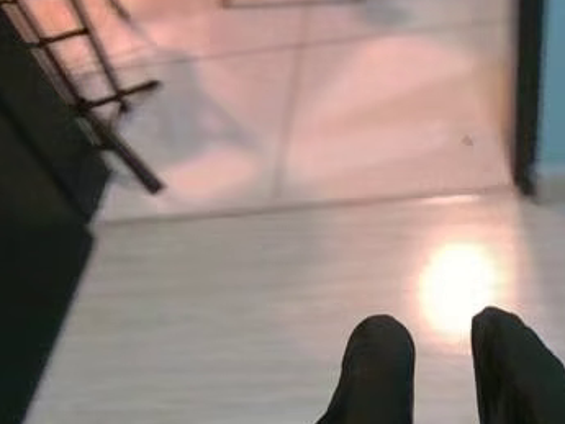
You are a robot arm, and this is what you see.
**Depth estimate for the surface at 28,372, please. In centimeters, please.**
104.4 centimeters.

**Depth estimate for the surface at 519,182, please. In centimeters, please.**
106.7 centimeters.

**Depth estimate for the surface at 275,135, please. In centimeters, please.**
135.0 centimeters.

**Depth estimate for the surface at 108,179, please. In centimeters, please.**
134.5 centimeters.

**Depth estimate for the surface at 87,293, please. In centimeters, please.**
117.5 centimeters.

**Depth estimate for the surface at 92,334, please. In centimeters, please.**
110.6 centimeters.

